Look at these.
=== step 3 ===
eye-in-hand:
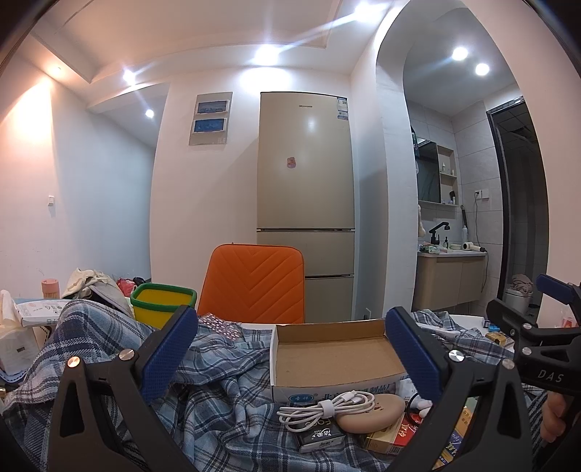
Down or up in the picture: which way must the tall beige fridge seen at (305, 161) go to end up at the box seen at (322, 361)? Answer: down
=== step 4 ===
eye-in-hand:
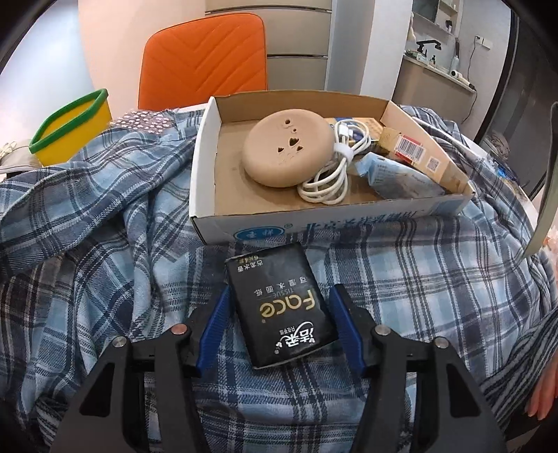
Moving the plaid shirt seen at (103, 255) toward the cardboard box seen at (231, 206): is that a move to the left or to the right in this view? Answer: right
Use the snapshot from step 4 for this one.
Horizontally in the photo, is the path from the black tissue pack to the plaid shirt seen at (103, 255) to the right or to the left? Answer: left
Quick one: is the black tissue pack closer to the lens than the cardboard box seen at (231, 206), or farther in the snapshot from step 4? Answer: closer
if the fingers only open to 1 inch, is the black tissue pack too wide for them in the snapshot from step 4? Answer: yep
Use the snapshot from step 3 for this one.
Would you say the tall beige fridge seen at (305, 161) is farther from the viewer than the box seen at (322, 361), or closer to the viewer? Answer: farther
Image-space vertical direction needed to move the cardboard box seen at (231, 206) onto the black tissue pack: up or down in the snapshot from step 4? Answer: down
